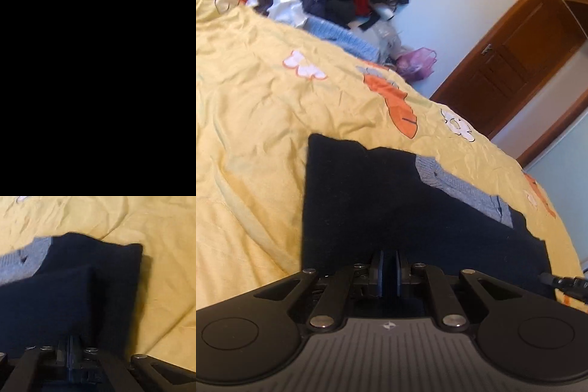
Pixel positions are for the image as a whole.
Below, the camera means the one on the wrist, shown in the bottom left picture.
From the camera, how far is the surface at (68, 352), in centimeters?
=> 10.3
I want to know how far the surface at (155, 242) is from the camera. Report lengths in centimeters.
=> 19.8
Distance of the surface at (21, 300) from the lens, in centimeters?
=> 19.0
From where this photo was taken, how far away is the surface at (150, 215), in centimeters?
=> 22.2
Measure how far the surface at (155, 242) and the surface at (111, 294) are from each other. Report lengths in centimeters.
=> 7.0
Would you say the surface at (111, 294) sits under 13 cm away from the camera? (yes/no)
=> No.
